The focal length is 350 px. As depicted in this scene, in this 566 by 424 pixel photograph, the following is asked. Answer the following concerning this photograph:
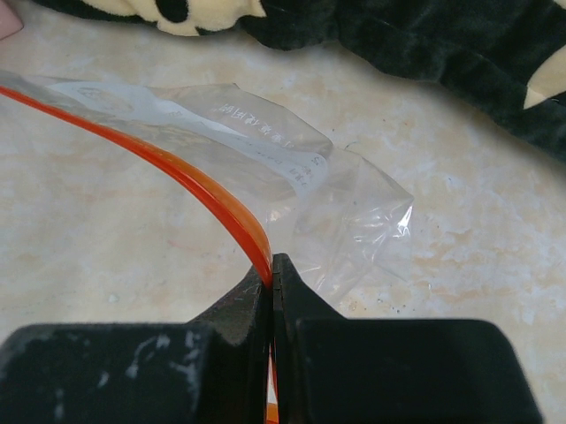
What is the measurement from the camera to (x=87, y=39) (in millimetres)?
330

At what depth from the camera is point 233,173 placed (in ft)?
1.074

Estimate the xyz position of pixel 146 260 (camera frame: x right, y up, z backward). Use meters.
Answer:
(-0.120, -0.040, -0.304)

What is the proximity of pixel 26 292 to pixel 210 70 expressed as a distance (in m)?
0.259

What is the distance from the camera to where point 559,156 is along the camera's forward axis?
315mm

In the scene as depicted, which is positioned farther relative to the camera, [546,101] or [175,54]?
[175,54]

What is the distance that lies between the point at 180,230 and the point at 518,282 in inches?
13.02

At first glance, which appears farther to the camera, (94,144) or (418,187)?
(418,187)

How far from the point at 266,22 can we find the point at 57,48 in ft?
0.668

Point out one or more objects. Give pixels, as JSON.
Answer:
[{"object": "clear zip-top bag", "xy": [292, 168]}]

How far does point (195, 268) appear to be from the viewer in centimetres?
30.8

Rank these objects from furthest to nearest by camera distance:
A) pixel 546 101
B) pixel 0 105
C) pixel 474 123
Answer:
pixel 474 123
pixel 0 105
pixel 546 101

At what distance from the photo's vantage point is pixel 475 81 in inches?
11.75

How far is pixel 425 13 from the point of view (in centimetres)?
26.6

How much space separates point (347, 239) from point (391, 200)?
6.0cm

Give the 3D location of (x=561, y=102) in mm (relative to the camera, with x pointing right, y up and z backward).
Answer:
(235, 95, -289)

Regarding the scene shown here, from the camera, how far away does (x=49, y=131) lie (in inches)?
12.30

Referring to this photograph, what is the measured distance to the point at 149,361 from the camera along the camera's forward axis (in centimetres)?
3.2
